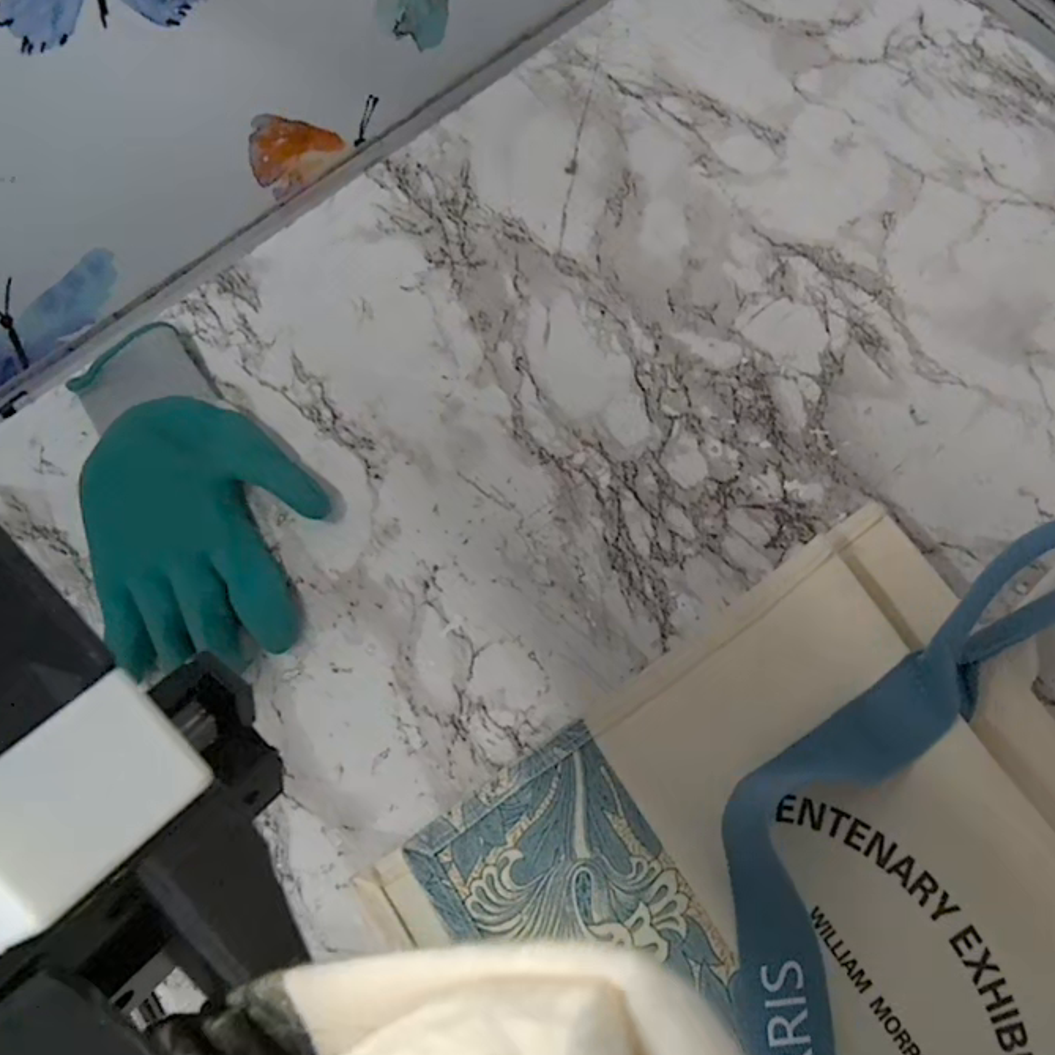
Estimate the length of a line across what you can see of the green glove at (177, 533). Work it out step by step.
Real size ≈ 12.8 cm
Edges: (89, 551), (331, 504)
Size in pixels = √((331 - 89)² + (551 - 504)²) = 247 px
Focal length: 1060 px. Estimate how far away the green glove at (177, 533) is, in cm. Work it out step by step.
Distance = focal length · real size / size in pixels = 1060 · 12.8 / 247 = 54.9 cm
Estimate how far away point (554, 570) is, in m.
0.563
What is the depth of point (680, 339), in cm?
60.8
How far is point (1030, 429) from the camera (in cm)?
57.3
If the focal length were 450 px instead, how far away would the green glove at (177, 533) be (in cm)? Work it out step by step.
Distance = focal length · real size / size in pixels = 450 · 12.8 / 247 = 23.3 cm
